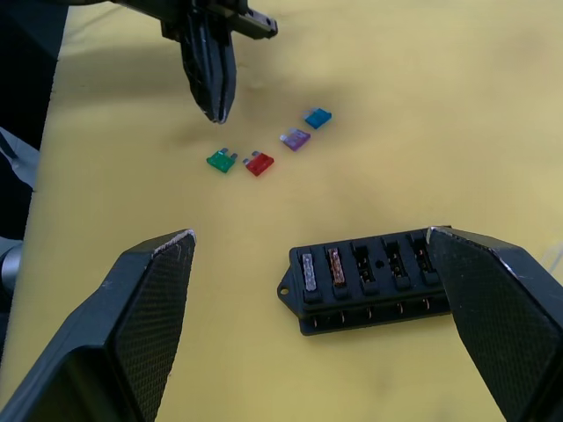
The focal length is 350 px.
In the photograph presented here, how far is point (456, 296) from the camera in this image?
9.0 cm

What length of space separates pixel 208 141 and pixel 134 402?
23.8cm

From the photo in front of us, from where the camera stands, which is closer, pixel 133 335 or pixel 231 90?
pixel 133 335

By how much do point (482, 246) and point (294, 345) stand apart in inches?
5.65

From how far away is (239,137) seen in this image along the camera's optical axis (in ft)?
0.922

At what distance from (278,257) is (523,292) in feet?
0.553

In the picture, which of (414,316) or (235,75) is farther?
(235,75)

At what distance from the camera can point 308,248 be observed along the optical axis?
20.0cm

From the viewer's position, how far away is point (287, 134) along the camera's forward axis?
0.280m

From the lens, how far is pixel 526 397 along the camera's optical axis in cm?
6.4

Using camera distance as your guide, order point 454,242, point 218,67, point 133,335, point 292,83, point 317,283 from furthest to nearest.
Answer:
point 292,83 > point 218,67 > point 317,283 > point 454,242 > point 133,335

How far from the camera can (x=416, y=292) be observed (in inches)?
7.14

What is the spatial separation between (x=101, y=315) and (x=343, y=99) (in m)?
0.278

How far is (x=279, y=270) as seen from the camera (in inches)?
8.72

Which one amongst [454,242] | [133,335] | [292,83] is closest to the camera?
[133,335]

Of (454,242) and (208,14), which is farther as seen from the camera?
(208,14)

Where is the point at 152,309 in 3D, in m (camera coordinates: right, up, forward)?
(-0.026, -0.020, 0.071)

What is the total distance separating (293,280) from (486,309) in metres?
0.126

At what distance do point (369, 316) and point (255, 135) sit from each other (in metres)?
0.165

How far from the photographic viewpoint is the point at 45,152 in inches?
11.54

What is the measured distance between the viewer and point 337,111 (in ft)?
0.960

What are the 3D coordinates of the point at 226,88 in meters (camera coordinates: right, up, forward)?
(-0.040, 0.090, 0.255)

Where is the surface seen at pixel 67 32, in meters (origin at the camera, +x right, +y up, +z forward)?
(-0.236, 0.196, 0.378)
